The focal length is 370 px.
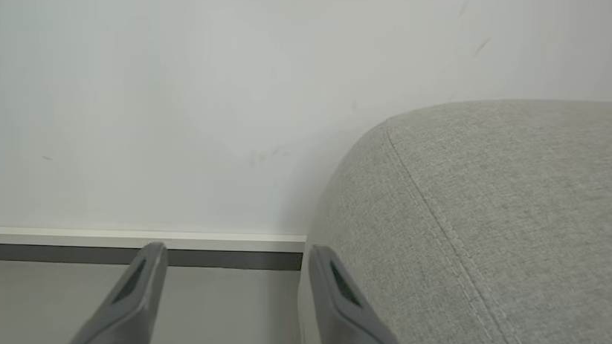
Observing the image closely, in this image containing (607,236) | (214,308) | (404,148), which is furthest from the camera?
(214,308)

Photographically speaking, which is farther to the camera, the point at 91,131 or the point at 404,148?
the point at 91,131

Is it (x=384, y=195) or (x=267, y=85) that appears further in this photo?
(x=267, y=85)

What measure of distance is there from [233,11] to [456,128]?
9.91 inches

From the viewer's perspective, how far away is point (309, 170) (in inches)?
19.73

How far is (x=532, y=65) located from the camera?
0.463m

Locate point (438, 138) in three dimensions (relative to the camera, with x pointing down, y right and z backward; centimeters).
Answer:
(-2.1, 8.7, -26.8)

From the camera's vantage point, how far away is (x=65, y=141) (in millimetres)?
433

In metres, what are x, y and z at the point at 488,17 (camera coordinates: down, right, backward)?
(-0.156, 0.184, -0.429)

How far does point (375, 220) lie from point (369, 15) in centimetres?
25.6

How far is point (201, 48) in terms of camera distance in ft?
1.324

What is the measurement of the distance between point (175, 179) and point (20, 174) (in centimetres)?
21.8

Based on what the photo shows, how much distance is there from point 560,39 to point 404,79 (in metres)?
0.166

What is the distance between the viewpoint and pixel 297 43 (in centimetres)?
41.7

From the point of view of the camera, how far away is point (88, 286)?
1.613 ft

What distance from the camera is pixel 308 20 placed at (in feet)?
1.332

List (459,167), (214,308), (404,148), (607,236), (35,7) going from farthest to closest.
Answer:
(214,308)
(35,7)
(404,148)
(459,167)
(607,236)

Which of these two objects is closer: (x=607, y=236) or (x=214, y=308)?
(x=607, y=236)

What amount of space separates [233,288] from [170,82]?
31.6cm

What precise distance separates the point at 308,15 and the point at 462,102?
0.588 feet

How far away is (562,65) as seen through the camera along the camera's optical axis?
46.6 centimetres

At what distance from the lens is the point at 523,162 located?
226mm

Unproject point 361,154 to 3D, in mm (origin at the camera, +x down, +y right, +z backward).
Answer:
(-13, 43, -307)
